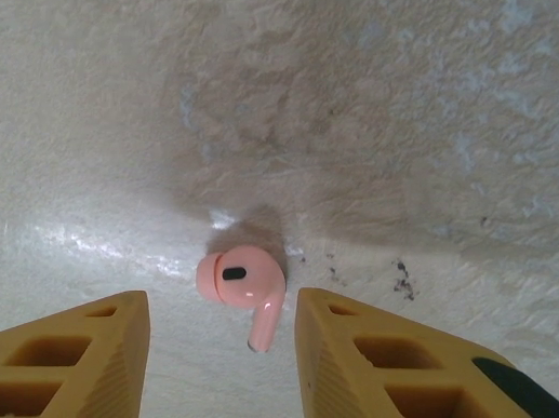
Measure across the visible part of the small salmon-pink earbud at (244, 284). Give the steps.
Real size ~ 2.5 cm
Edges: (215, 253), (278, 321)
Size in pixels = sqrt((278 - 215)**2 + (321 - 253)**2) = 93 px
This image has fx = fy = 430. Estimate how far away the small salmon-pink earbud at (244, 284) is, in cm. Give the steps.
Distance = focal length * real size / size in pixels = 430 * 2.5 / 93 = 11.6 cm
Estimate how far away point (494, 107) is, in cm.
9.1
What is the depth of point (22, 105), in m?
0.113
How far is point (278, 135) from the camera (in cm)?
10.2
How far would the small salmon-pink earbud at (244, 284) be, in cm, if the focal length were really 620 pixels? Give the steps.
Distance = focal length * real size / size in pixels = 620 * 2.5 / 93 = 16.7 cm
